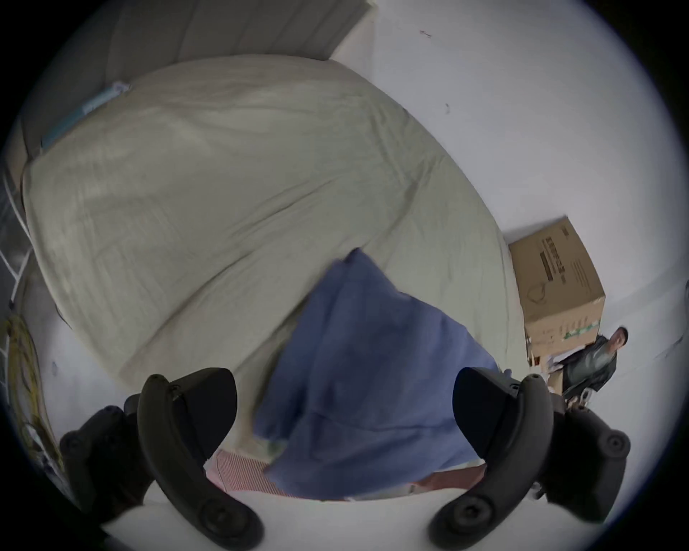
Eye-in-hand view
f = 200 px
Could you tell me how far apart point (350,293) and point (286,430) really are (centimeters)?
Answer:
Just about 12.4cm.
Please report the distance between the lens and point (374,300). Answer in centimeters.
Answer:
It's 19.4cm away.
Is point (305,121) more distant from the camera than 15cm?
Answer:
Yes
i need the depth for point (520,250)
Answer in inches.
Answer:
Around 38.6in.
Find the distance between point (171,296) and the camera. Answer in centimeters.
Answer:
Somewhere near 10.0cm.
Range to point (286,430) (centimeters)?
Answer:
Its depth is about 11.3cm.
